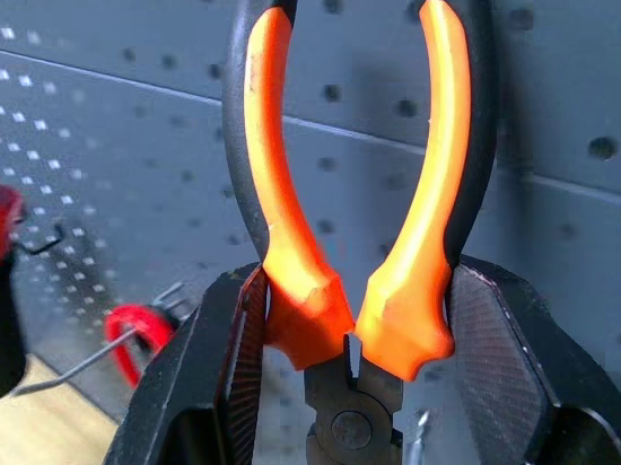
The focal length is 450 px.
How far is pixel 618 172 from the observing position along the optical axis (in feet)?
0.354

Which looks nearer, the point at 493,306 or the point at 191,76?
the point at 493,306

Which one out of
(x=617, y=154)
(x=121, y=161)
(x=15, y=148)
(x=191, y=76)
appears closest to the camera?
(x=617, y=154)

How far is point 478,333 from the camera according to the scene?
0.079m

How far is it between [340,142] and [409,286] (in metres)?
0.073

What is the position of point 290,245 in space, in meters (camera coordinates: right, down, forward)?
(-0.004, 0.003, 0.088)

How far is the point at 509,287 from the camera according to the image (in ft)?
0.248

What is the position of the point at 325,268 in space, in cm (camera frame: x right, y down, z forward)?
(0.3, 0.7, 9.1)

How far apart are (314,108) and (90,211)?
0.588 ft

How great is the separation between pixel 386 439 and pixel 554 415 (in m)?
0.044

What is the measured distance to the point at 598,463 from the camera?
0.056 metres

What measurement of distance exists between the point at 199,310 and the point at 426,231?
0.043 metres

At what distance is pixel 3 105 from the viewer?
10.25 inches

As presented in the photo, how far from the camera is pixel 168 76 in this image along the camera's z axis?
17.4 centimetres

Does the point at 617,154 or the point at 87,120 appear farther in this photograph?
the point at 87,120

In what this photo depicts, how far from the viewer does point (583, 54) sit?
0.326 feet

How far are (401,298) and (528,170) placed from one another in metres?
0.060

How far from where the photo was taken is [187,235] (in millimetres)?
216

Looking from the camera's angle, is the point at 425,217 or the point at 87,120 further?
the point at 87,120

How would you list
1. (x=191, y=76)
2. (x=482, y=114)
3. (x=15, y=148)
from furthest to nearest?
(x=15, y=148) → (x=191, y=76) → (x=482, y=114)

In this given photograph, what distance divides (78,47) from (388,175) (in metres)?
0.153

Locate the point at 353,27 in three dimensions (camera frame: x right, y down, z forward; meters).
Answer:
(0.012, -0.057, 0.124)

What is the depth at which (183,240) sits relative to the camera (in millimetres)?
221
